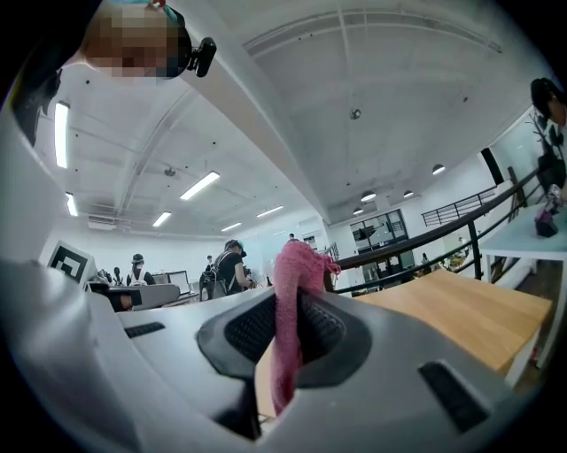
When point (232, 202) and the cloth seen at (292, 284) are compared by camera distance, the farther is point (232, 202).
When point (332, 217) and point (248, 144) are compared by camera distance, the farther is point (332, 217).
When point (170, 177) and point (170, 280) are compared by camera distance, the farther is point (170, 177).
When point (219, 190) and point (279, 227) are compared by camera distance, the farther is point (279, 227).
